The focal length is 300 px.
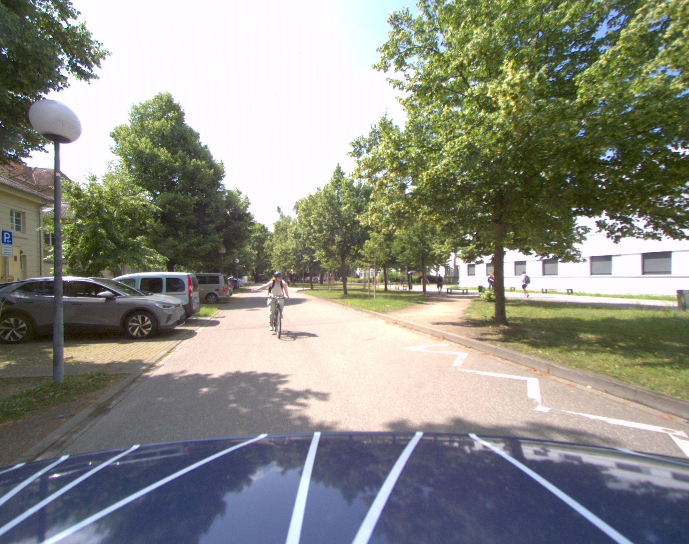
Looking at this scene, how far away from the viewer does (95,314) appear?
273 inches

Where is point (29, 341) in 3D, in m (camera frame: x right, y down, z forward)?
(-7.63, 1.66, 6.57)

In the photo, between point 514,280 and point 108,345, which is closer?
point 108,345

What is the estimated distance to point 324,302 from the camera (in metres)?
19.0

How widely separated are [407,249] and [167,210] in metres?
16.5

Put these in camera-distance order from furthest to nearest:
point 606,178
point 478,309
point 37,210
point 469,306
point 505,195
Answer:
point 37,210 > point 469,306 > point 478,309 > point 505,195 > point 606,178

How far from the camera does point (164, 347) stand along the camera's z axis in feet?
23.4

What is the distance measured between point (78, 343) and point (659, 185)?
41.8 feet

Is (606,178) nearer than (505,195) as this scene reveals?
Yes

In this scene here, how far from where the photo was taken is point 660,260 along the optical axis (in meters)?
21.4

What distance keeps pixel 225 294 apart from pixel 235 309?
10.4 ft

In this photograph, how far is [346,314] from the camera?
12737mm

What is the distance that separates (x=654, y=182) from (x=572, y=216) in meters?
1.98

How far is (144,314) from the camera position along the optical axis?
727 centimetres

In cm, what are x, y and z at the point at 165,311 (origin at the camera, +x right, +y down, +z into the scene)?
(-490, 108, 778)

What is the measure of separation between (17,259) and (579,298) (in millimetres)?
29397

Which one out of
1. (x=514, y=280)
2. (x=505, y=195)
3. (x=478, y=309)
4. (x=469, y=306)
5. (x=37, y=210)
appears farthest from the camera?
(x=514, y=280)

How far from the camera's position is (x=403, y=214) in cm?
755

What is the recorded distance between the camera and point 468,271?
3928 cm

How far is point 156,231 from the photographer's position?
1679 centimetres

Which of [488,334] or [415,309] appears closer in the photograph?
[488,334]

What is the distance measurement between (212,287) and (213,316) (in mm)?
6062

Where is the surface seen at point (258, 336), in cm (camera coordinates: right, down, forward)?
(-256, 189, 862)
